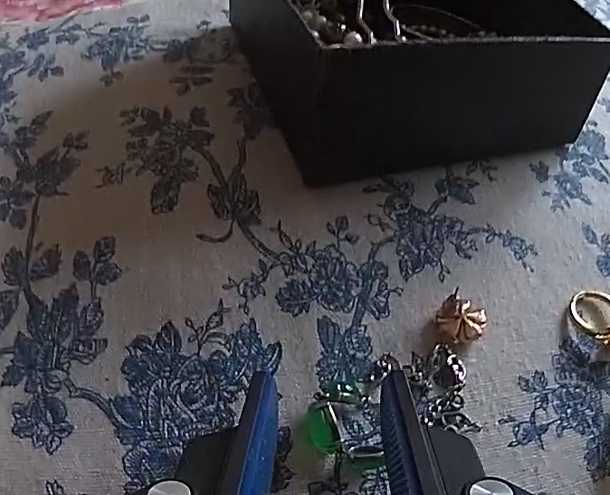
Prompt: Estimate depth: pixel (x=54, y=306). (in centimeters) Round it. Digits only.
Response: 16

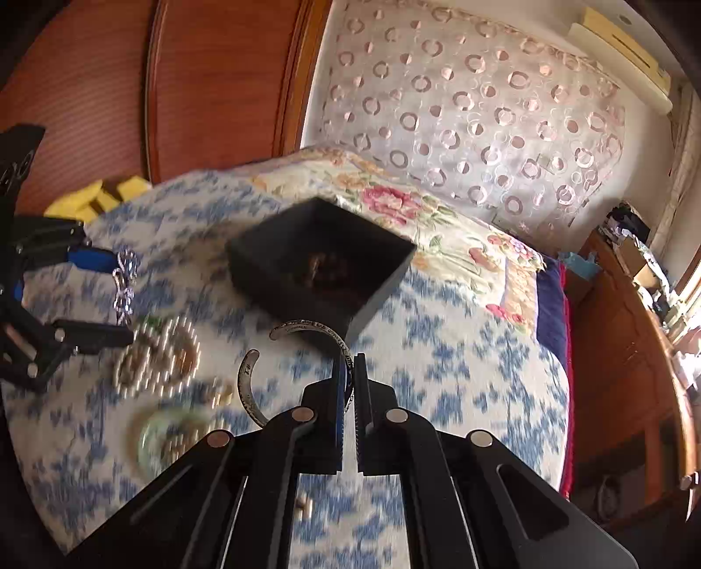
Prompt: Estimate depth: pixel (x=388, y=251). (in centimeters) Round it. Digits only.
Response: 27

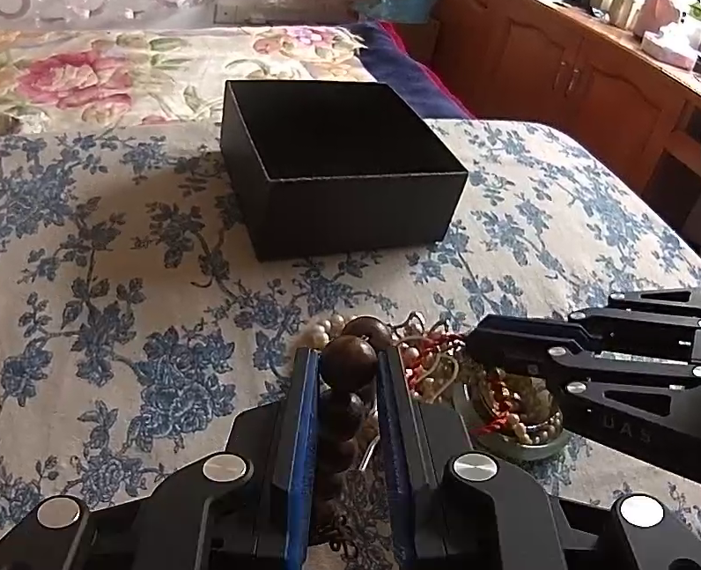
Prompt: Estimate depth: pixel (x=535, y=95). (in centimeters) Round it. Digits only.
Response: 160

